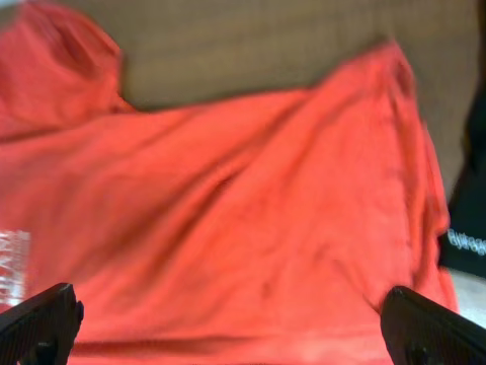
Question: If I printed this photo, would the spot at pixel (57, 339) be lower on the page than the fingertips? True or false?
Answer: True.

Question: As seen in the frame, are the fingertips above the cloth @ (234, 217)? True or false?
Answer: False.

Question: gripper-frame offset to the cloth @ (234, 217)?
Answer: Right by 0.003m, down by 0.125m, forward by 0.258m.

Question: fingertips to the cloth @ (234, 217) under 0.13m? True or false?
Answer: False.

